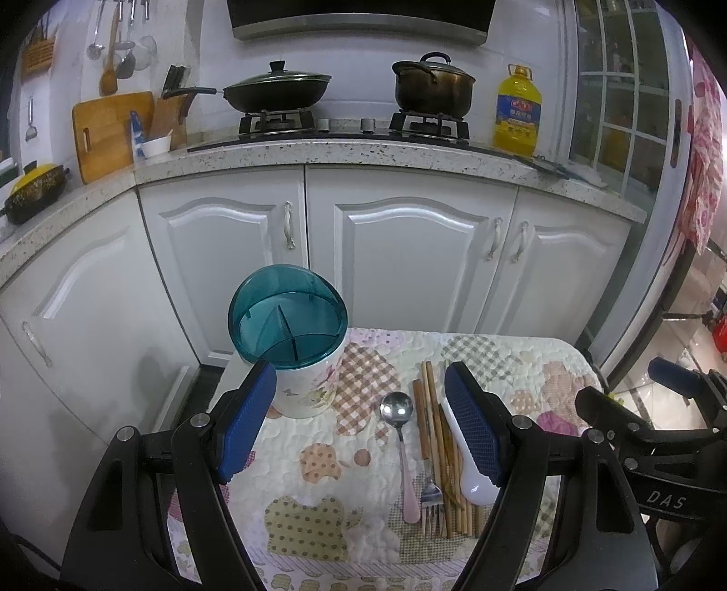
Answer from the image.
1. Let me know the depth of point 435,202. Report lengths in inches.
21.1 in.
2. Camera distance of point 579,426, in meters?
0.275 m.
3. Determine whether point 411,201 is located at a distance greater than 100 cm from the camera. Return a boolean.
False
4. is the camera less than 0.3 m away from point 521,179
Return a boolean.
False
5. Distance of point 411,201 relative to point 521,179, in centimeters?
23.9 cm.
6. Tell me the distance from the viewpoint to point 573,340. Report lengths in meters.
0.778 m.
